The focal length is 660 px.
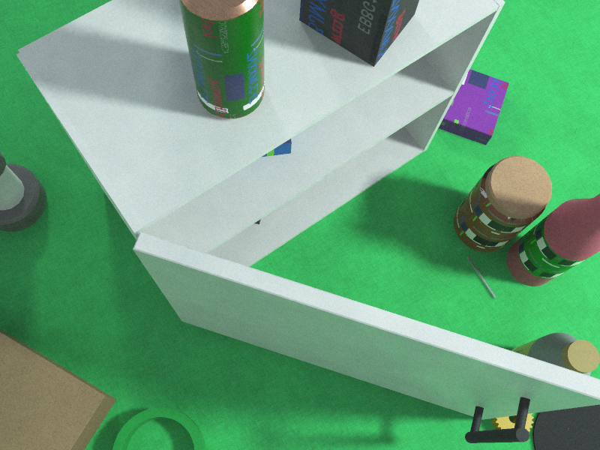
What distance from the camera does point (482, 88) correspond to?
2.773 ft

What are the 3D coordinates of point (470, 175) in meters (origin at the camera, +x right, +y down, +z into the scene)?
(0.216, -0.062, 0.836)

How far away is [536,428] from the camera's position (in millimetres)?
737

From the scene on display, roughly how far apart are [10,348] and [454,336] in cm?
46.8

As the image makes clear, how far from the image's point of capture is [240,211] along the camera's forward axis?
2.123 ft

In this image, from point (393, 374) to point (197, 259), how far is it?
0.850 feet

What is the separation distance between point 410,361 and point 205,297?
18.2 cm

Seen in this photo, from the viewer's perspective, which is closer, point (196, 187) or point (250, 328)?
point (196, 187)

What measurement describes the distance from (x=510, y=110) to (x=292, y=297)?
52.4 cm

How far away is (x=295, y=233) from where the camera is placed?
0.795m

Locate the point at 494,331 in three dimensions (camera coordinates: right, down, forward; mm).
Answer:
(228, 125, 774)

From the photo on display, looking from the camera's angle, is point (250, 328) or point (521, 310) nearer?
point (250, 328)

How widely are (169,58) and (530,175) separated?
1.280 ft

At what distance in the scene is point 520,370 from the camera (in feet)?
1.529

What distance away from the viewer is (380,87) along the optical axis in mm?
699

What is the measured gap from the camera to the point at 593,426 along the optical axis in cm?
74.1

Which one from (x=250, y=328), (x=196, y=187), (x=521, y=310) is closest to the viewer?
(x=196, y=187)

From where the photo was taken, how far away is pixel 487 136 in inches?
32.69

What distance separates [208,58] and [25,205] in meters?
0.420

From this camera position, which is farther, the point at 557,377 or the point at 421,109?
the point at 421,109

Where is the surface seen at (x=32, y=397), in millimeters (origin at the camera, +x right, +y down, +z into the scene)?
(-273, 175, 675)

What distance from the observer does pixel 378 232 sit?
0.806 metres

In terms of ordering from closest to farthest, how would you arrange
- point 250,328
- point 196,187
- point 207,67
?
point 207,67 → point 196,187 → point 250,328
